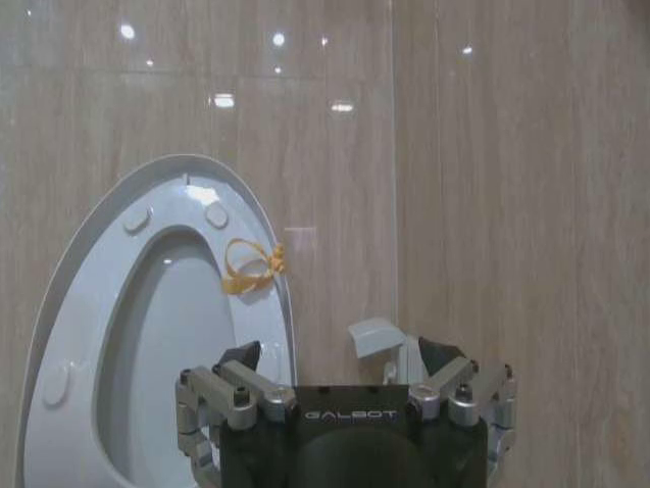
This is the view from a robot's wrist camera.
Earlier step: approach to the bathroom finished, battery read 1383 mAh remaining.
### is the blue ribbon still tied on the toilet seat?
There's a ribbon tied on the seat, but it's yellow-orange, not blue.

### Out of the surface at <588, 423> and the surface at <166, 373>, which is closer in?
The surface at <588, 423>

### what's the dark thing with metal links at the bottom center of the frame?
a robot gripper

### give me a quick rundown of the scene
A bathroom with glossy beige tiled walls reflecting several lights. A white toilet with its seat raised is on the left, with a ribbon tied to the seat's right side. A small white object sits near the wall corner, lower right of the toilet.

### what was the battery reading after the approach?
1383 mAh

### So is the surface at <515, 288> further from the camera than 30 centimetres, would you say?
Yes

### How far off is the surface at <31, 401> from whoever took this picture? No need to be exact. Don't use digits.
Forty-six centimetres

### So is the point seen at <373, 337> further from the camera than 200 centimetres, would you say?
No

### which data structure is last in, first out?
a stack

